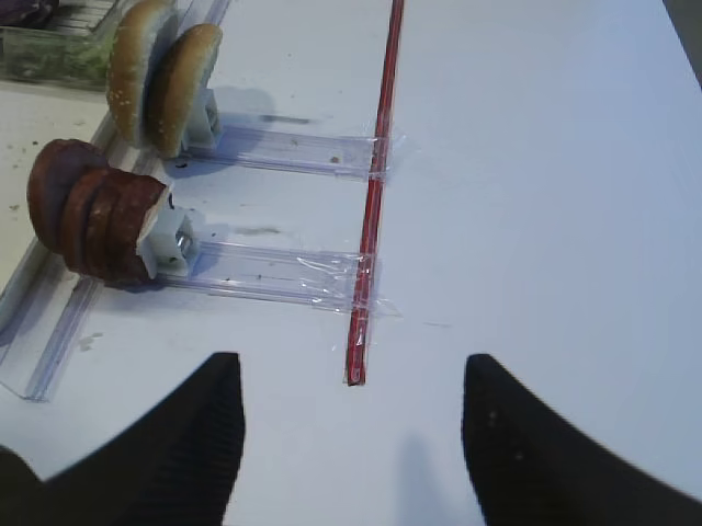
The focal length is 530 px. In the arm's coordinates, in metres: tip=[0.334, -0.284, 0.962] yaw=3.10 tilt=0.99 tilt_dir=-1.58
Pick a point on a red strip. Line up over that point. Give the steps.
Red strip: pixel (384, 121)
Spot straight below the gripper: (365, 517)
Error right in the picture ≈ 0.017 m
Error up in the picture ≈ 0.285 m
Picture right, in the arm's axes = (cos(yaw), sin(yaw)) = (cos(3.10), sin(3.10)) = (-0.999, 0.042)
Picture up, in the arm's axes = (-sin(yaw), cos(yaw)) = (-0.042, -0.999)
Move = error right * picture right + error up * picture up = 0.017 * (-0.999, 0.042) + 0.285 * (-0.042, -0.999) = (-0.029, -0.284) m
Goal = tip + move = (0.334, -0.284) + (-0.029, -0.284) = (0.305, -0.568) m
Distance to move = sqrt((-0.029)^2 + (-0.284)^2) = 0.285 m
Lined up already (within 0.02 m)? 0.285 >= 0.02, so no
